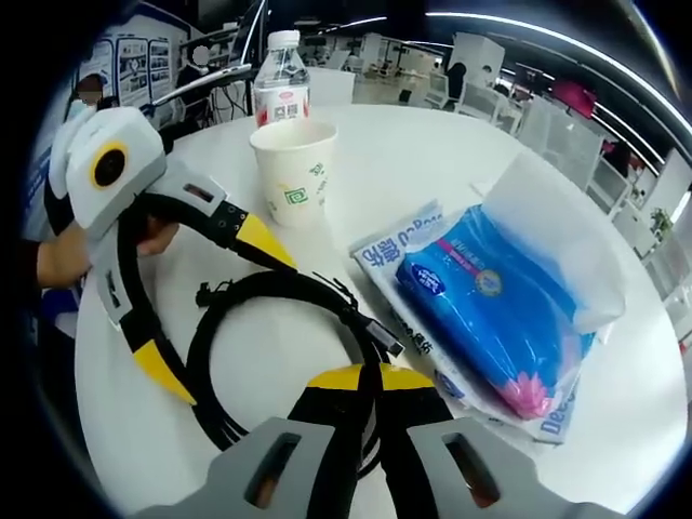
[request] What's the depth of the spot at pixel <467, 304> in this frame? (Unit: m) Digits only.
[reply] 0.119
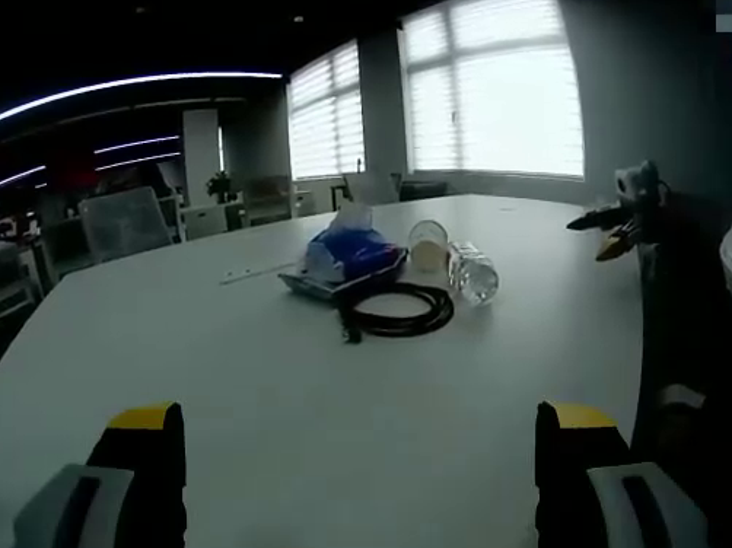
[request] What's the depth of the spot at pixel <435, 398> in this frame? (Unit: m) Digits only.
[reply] 0.214
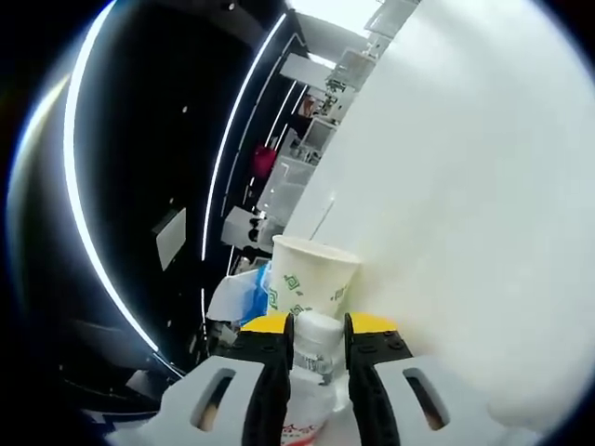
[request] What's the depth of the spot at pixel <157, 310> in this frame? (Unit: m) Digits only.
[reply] 2.782
